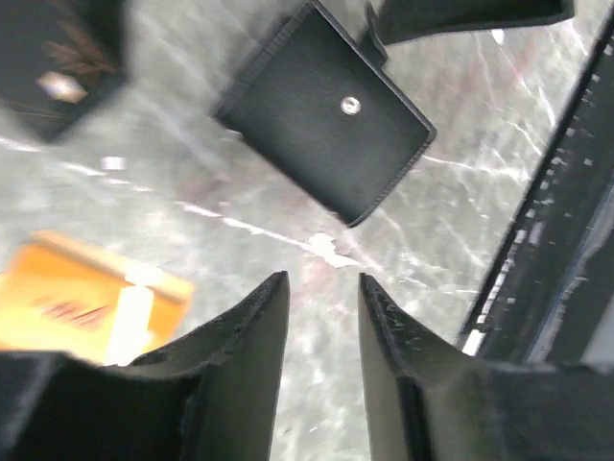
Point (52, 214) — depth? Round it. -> about 23 centimetres
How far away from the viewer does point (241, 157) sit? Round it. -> about 24 centimetres
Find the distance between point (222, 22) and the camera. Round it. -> about 22 centimetres
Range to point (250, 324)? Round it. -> about 10 centimetres
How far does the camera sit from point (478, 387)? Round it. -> about 3 centimetres
